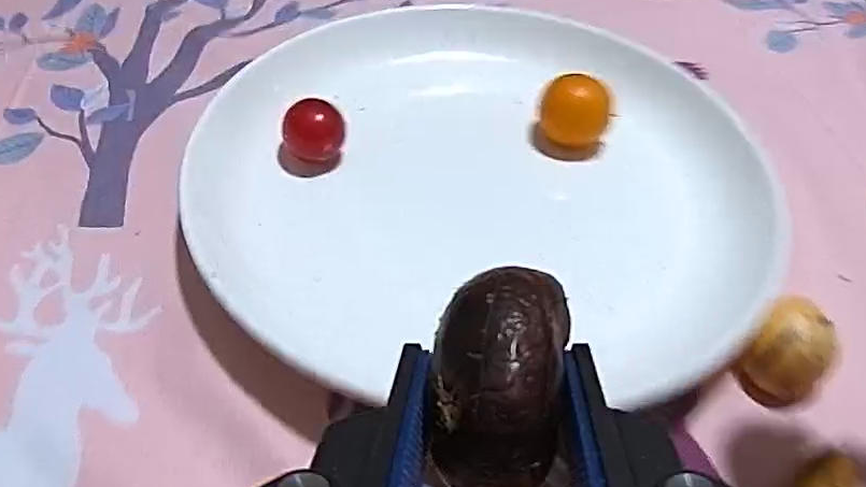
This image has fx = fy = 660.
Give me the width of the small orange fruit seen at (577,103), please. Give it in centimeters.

3.4 centimeters

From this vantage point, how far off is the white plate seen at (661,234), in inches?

11.4 inches

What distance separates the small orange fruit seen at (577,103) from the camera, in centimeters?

30.5 centimeters

